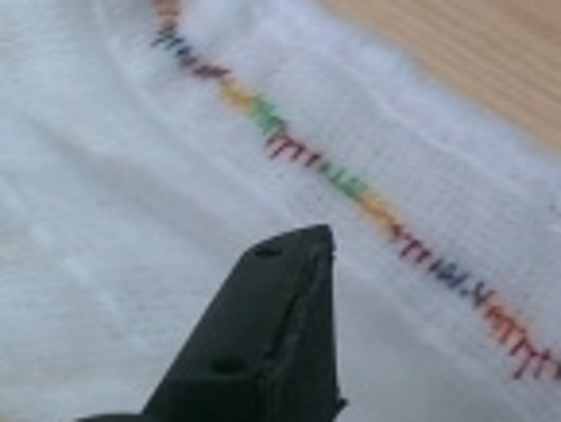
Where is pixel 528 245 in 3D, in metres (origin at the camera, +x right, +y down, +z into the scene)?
(0.041, 0.006, 0.133)

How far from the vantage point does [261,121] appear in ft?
0.525

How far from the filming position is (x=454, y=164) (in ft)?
0.486

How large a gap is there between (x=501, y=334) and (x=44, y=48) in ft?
0.323

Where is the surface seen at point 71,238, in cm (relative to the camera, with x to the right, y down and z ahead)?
(-3.0, 0.4, 13.2)

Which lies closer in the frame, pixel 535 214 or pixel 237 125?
pixel 535 214

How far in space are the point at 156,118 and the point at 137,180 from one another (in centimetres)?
1.5

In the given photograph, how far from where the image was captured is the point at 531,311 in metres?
0.126

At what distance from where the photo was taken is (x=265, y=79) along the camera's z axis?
0.542 ft

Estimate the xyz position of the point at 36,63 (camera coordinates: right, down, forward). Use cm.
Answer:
(-4.3, -2.6, 16.4)

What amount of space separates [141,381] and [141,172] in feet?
0.135

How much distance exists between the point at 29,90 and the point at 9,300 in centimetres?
4.9

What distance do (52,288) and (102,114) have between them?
4.3cm

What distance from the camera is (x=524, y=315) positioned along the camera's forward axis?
12.6 cm

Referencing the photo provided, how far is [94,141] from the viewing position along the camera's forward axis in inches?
6.08

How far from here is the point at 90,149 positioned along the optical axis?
0.153 metres

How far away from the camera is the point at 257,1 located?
17.5cm

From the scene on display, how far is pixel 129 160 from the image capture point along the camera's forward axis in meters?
0.151

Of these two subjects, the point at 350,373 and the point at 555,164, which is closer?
the point at 350,373
